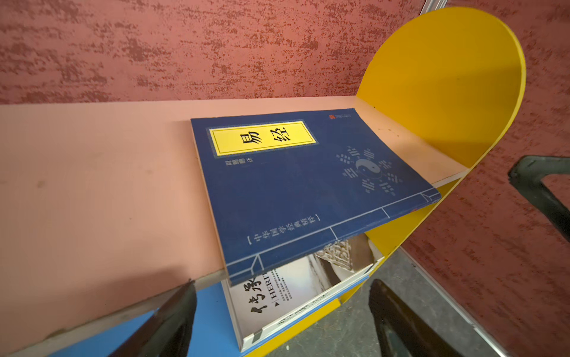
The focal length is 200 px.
(1) Is the yellow title label @ (266, 138) less than 0.2 m from the gripper's fingertips?
A) Yes B) No
Solution: A
(2) The gripper must shift which way to line up with the white-covered book @ (292, 293), left or right?
A) left B) right
Solution: B
(3) Give the along-axis distance from the fingertip plane to the white-covered book @ (292, 293).
A) 0.43 m B) 0.23 m C) 0.13 m D) 0.07 m
Solution: C
(4) How much higher or lower than the tool line is the white-covered book @ (292, 293), as seen by the wrist camera?
A) down: 0.19 m B) up: 0.19 m
Solution: A
